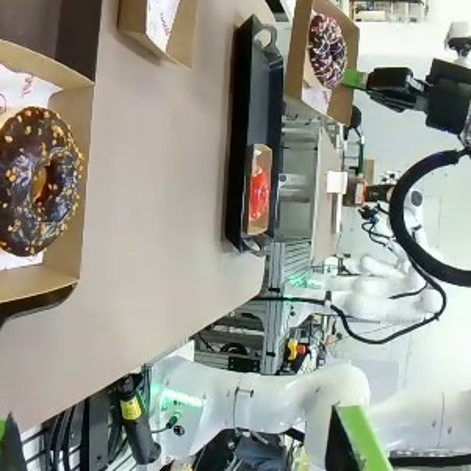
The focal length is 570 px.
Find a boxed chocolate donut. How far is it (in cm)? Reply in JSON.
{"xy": [14, 172], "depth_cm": 31.0}
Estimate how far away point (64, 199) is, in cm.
36.3
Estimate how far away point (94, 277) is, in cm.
49.5
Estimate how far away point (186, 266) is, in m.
0.720
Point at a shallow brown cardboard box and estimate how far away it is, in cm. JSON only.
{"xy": [313, 3], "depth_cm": 62.2}
